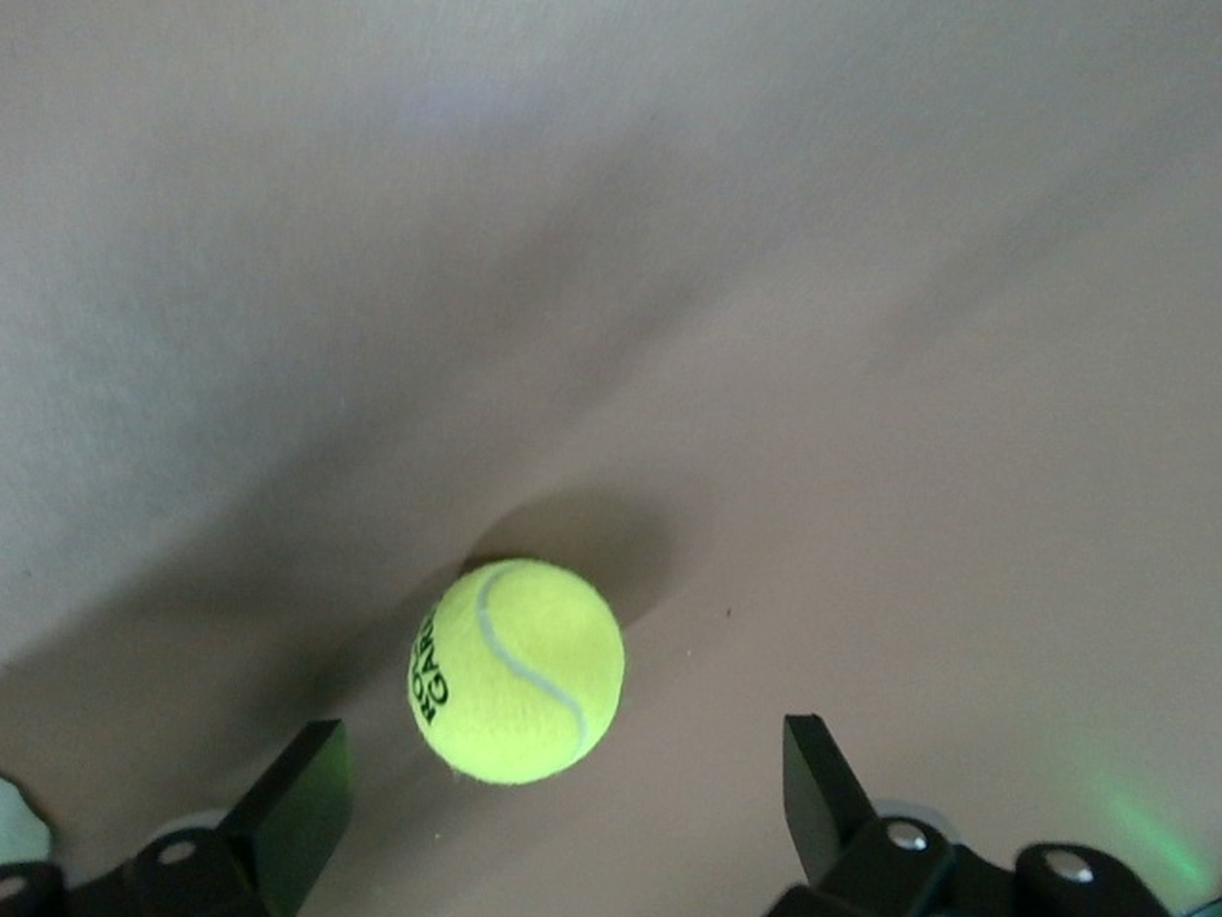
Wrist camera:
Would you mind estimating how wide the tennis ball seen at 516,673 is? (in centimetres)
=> 6.3 centimeters
